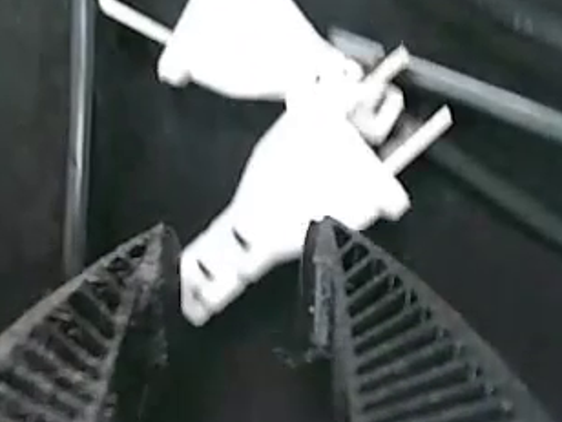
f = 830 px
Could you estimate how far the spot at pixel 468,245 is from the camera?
14.6 centimeters

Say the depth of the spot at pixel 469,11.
14.3 centimeters

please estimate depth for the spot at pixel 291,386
14.9 centimeters

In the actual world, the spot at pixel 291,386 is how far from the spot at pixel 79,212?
4.8 centimeters

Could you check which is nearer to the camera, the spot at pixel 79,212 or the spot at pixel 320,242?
the spot at pixel 320,242

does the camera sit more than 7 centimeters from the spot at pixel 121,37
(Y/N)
Y

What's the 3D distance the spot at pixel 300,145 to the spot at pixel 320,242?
2.3 centimeters

